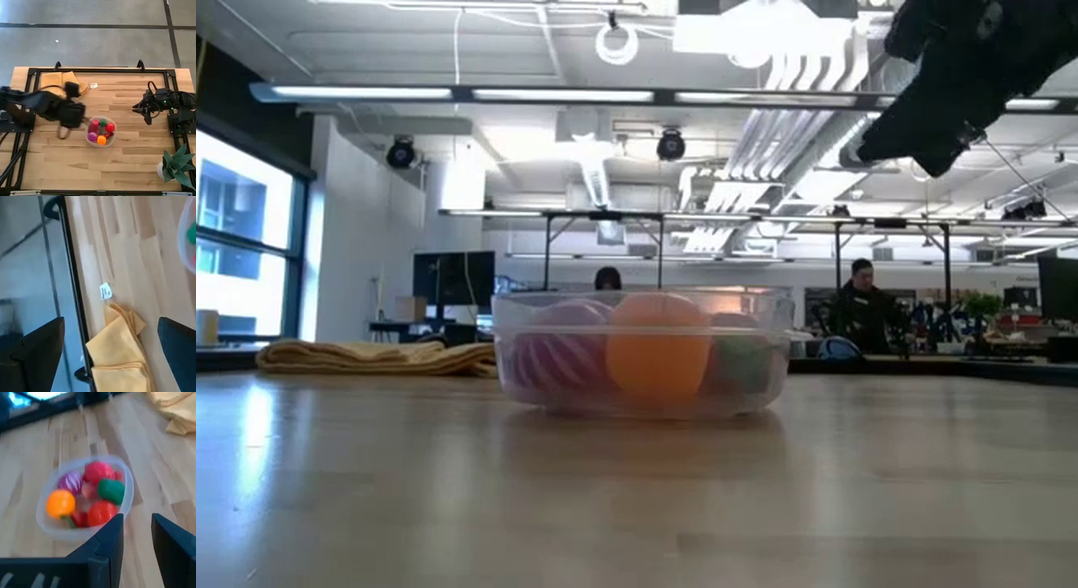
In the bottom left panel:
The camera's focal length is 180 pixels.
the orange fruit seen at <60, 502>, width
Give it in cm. 5.1 centimetres
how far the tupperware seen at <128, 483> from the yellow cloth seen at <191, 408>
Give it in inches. 11.0 inches
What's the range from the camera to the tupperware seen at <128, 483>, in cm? 34.0 centimetres
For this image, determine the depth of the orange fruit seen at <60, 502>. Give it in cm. 30.9 centimetres
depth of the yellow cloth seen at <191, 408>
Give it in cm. 44.9 centimetres
